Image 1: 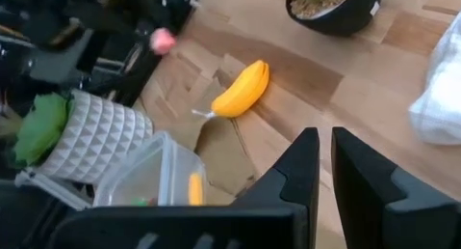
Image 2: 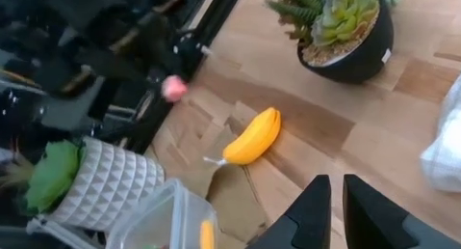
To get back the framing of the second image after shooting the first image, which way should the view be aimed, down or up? Up
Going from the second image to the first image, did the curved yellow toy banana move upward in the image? Yes
